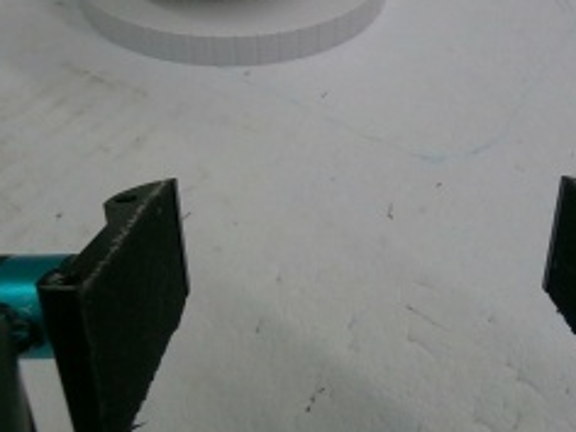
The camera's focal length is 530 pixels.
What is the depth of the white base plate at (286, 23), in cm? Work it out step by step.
True span ≈ 14.6 cm
Opposite edges: (84, 7), (379, 7)
Apparent span = 379 - 84 = 295 px
Depth = focal length × true span / apparent span = 530 × 14.6 / 295 = 26.2 cm
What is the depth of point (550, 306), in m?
0.170
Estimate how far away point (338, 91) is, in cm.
23.6
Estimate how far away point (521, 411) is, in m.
0.147
